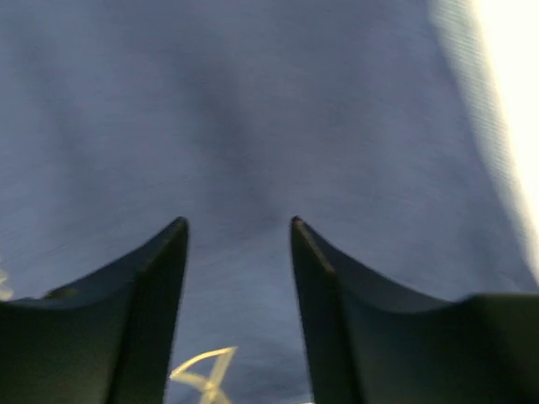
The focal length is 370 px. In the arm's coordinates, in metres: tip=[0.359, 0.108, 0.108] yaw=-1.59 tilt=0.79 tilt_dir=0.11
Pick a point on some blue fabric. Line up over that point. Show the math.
Blue fabric: at (220, 95)
Where the gripper would land: (259, 194)
Gap right in the picture ≈ -0.025 m
Gap up in the picture ≈ 0.063 m
Picture right, in the arm's axes = (cos(yaw), sin(yaw)) = (cos(-1.59), sin(-1.59)) = (-0.019, -1.000)
Picture up, in the arm's axes = (-sin(yaw), cos(yaw)) = (1.000, -0.019)
Move = gap right × picture right + gap up × picture up = -0.025 × (-0.019, -1.000) + 0.063 × (1.000, -0.019) = (0.063, 0.024) m
New position = tip + move = (0.359, 0.108) + (0.063, 0.024) = (0.422, 0.132) m
Length of the move = √(0.063² + 0.024²) = 0.067 m
Lined up to begin with (within 0.02 m)? 0.067 ≥ 0.02, so no
